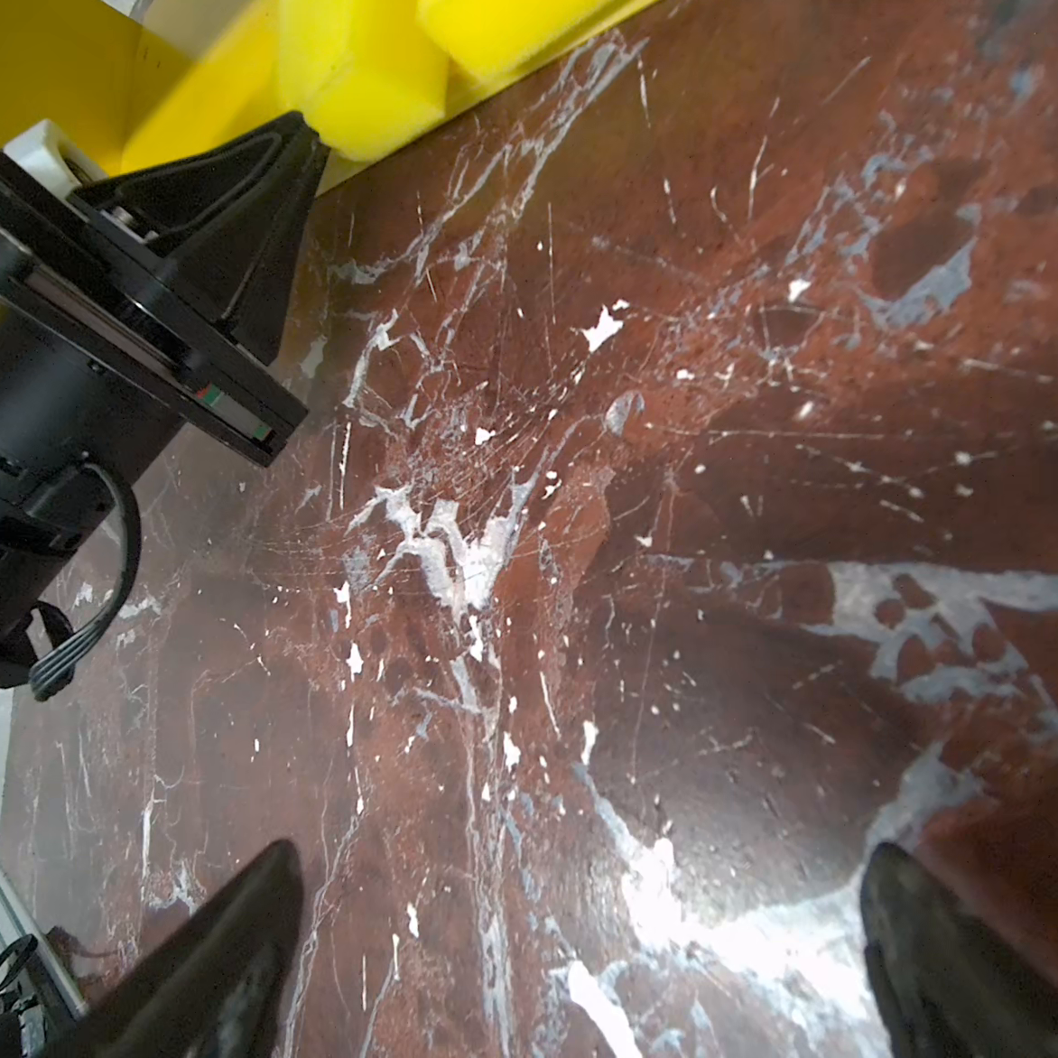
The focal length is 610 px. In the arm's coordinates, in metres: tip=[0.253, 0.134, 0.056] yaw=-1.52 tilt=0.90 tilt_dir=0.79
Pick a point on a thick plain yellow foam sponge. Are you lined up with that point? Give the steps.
Thick plain yellow foam sponge: pixel (491, 17)
Spot straight below the gripper: (715, 799)
Offset right in the picture ≈ -0.040 m
Offset up in the picture ≈ 0.182 m
Picture right, in the arm's axes = (cos(yaw), sin(yaw)) = (cos(-1.52), sin(-1.52)) = (0.051, -0.999)
Picture up, in the arm's axes = (-sin(yaw), cos(yaw)) = (0.999, 0.051)
Move = offset right × picture right + offset up × picture up = -0.040 × (0.051, -0.999) + 0.182 × (0.999, 0.051) = (0.180, 0.049) m
New position = tip + move = (0.253, 0.134) + (0.180, 0.049) = (0.433, 0.183) m
Length of the move = √(0.180² + 0.049²) = 0.187 m
Lined up (within 0.02 m)? 0.187 ≥ 0.02, so no
